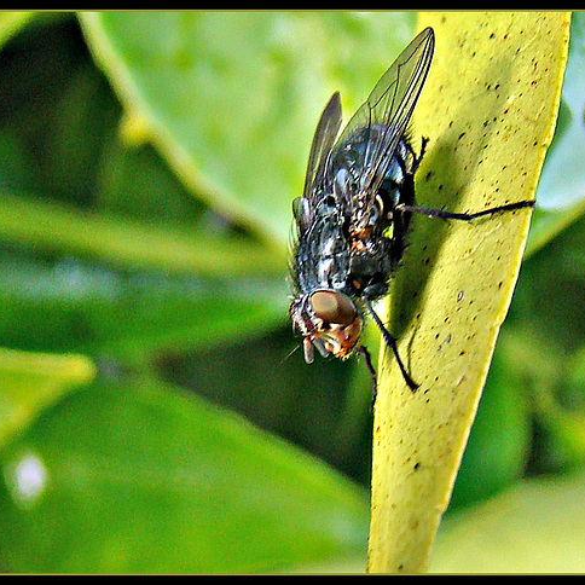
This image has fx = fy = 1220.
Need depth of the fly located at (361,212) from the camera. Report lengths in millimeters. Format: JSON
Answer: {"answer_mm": 49}
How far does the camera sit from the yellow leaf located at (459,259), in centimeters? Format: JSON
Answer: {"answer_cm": 4}
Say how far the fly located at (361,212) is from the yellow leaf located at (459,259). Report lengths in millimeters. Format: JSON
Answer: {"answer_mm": 11}
